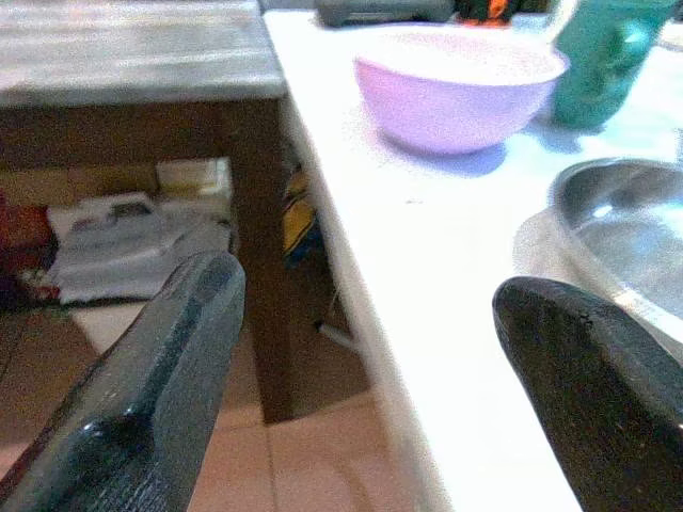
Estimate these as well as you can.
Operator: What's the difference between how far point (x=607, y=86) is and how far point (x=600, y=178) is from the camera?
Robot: 6.4cm.
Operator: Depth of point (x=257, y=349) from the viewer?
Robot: 73.5cm.
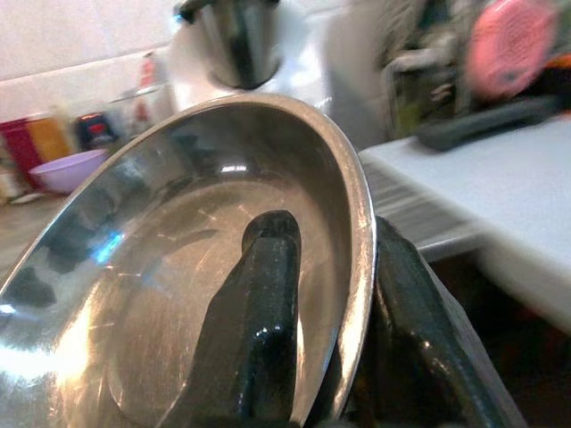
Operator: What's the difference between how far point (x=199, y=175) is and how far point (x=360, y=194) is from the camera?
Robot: 9.4cm.
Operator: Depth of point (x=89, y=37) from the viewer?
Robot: 84.3cm.
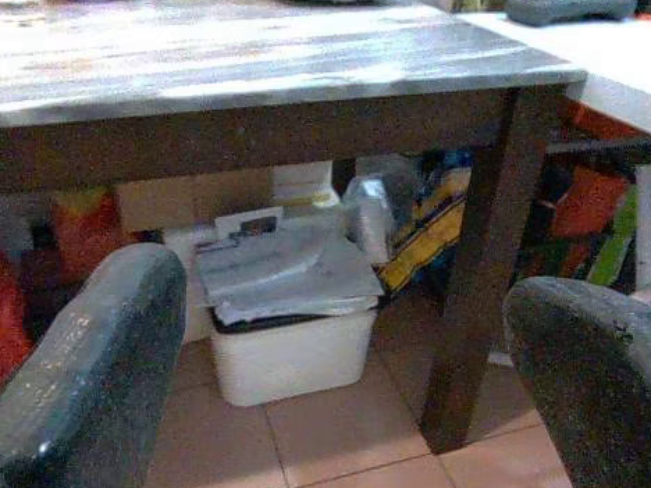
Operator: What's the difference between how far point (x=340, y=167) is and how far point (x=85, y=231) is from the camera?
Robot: 23.6cm.
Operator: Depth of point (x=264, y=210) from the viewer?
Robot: 109.8cm.
